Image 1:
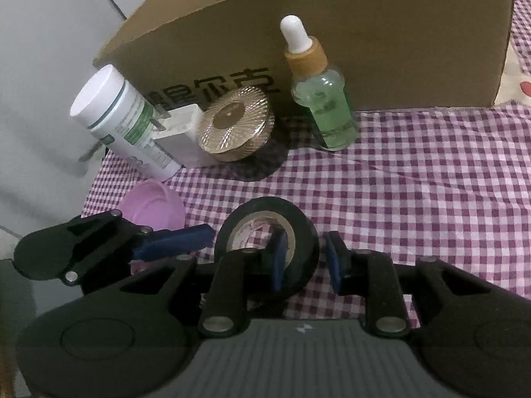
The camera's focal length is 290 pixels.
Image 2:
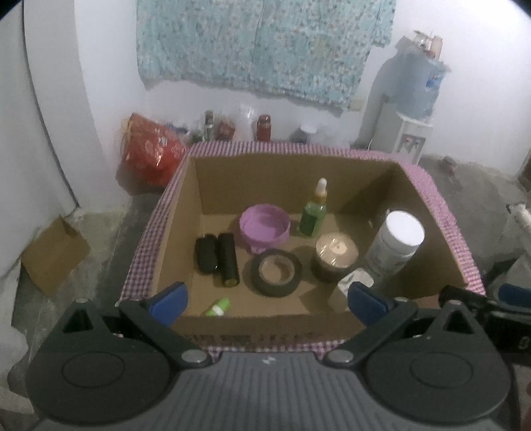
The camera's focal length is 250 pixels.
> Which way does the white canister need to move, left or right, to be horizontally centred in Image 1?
right
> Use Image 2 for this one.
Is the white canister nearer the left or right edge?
right
